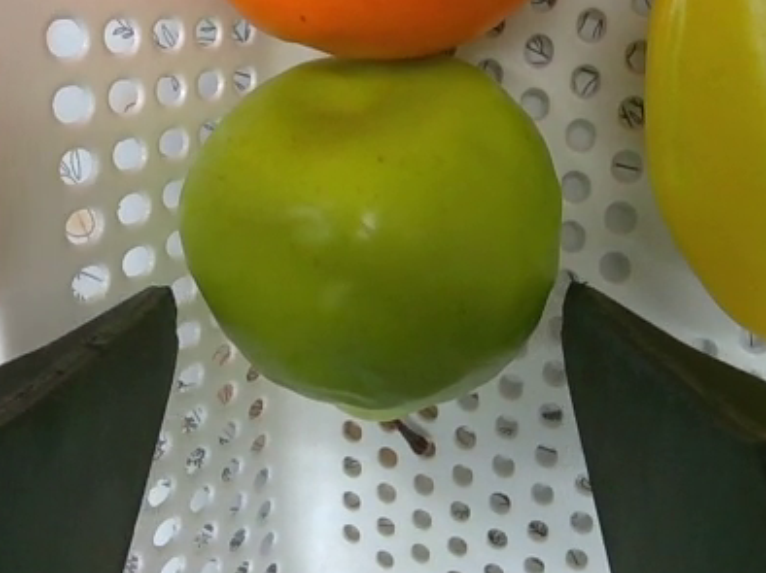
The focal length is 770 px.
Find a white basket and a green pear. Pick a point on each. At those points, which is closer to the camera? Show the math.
White basket: at (300, 539), depth ≈ 22.7 cm
Green pear: at (372, 202), depth ≈ 11.7 cm
Comparison: 11.7 < 22.7
Closer: green pear
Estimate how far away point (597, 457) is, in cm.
12.6
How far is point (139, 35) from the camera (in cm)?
14.6
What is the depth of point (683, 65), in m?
0.119
